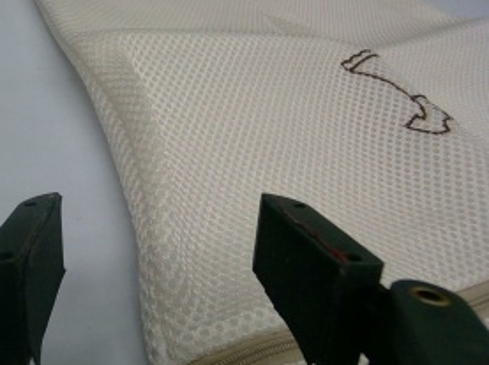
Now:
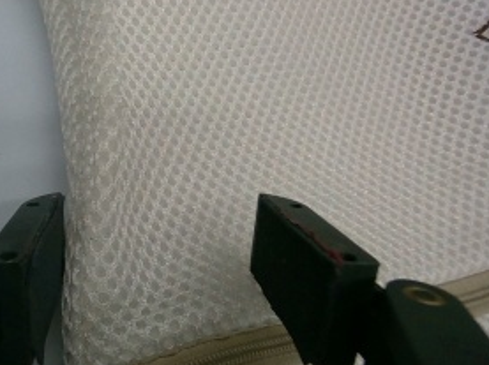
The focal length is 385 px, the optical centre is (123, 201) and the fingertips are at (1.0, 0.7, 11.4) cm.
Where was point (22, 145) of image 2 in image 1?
[94, 214]
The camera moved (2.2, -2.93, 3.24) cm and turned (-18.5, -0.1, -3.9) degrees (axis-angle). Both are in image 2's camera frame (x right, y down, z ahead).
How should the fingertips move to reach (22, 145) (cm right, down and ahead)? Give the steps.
Same point in image 1: (94, 214)
Lens distortion: small
With the camera's turn undone = (94, 214) rotated by (18.5, 0.1, 3.9) degrees = (97, 84)
Disparity in x = 97 - 22 = 75 px
Pixels from centre = 97 - 123 = -26 px
Depth = (focal length * move right - pixels from centre * move ahead) / disparity = (385 * 2.2 - (-26) * 3.24) / 75 = (847 - (-84.24)) / 75 = 931.24 / 75 = 12.4 cm
Right of the camera = (x - centre x) * depth / focal length = (22 - 123) * 12.4 / 385 = -3.3 cm
Down from the camera = (y - centre y) * depth / focal length = (145 - 201) * 12.4 / 385 = -1.8 cm
From the fingertips = (right, down, depth) - fingertips = (-3.3, -1.8, 12.4) - (1.0, 0.7, 11.4) = (-4.3, -2.5, 1.0) cm
If I closed now, would that point be between the fingertips? no
